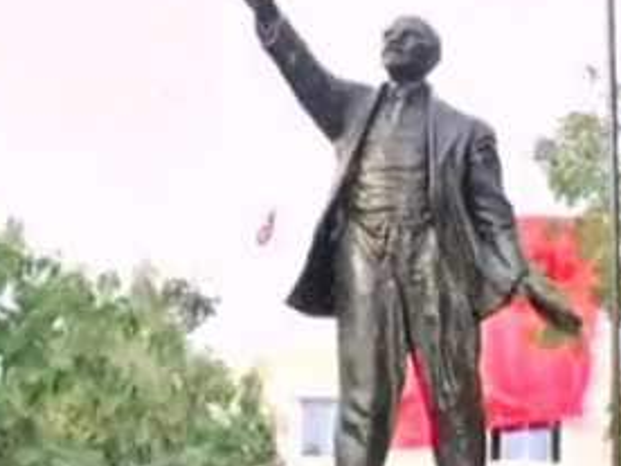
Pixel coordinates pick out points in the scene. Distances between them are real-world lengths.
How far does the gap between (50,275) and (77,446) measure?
388cm

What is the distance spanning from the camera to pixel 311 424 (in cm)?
6875

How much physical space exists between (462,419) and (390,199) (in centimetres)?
115

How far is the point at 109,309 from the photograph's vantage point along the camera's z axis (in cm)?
5089

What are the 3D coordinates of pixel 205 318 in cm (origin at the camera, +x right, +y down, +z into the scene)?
(-216, 177, 5651)

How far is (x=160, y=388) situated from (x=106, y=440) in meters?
1.42

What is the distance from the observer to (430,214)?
44.4 feet

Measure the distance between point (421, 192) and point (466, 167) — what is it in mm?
263

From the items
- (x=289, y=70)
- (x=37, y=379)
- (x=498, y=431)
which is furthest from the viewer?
(x=498, y=431)

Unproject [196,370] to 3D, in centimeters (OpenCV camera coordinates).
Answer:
(-224, 271, 5381)

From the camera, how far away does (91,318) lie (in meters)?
50.2

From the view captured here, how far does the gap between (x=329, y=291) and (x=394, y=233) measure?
514 millimetres

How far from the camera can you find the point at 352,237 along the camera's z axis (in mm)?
13608

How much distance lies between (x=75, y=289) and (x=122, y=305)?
303cm

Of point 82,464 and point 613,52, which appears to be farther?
point 82,464

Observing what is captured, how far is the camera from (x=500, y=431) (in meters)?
62.5

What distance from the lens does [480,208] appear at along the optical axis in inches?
534

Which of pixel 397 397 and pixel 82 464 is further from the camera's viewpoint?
pixel 82 464

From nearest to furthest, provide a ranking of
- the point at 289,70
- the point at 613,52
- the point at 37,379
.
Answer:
the point at 289,70 < the point at 613,52 < the point at 37,379

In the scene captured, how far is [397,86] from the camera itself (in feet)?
44.6

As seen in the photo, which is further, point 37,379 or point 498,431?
point 498,431

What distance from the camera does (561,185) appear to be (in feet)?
112

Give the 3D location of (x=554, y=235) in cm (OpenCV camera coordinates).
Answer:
(370, 3, 4116)
